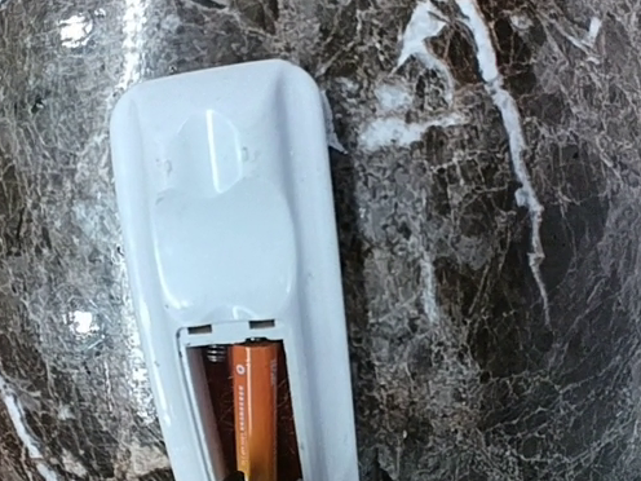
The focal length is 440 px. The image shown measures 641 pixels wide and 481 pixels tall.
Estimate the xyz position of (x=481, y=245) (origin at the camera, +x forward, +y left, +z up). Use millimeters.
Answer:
(111, -42, -1)

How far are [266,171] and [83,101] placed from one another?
6.1 centimetres

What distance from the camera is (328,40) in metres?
0.104

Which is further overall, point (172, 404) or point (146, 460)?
point (146, 460)

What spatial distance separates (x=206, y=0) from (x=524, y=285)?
0.114 m

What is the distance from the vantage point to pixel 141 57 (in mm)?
103

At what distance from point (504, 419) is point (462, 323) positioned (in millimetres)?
35

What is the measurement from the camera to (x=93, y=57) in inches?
4.03

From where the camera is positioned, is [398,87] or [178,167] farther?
[398,87]

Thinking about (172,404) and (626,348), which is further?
(626,348)

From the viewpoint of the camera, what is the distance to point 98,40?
10.2 cm

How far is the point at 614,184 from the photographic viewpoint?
0.360ft

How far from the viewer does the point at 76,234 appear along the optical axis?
0.108m

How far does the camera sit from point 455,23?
0.341 ft

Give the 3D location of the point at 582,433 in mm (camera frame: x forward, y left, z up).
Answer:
(119, -87, -62)

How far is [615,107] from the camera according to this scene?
0.352 feet

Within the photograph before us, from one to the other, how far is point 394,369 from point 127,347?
73mm

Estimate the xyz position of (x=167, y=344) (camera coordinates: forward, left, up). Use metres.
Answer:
(0.091, 0.033, -0.023)

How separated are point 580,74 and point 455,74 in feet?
0.131

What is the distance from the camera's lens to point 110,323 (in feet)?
0.363

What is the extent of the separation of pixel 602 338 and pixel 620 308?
0.036 ft
